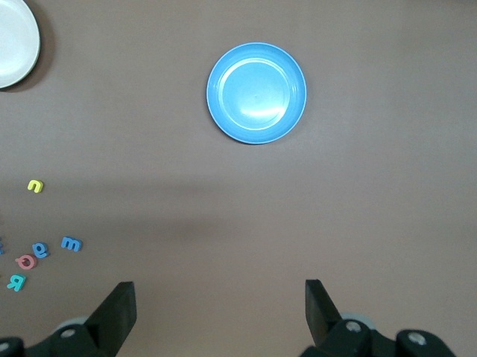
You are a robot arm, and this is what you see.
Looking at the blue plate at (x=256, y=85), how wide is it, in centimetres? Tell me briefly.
From the image, the width of the blue plate at (x=256, y=85) is estimated at 19.6 cm.
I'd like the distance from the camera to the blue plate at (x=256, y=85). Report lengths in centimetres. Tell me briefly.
In camera coordinates, the blue plate at (x=256, y=85) has a depth of 58.6 cm.
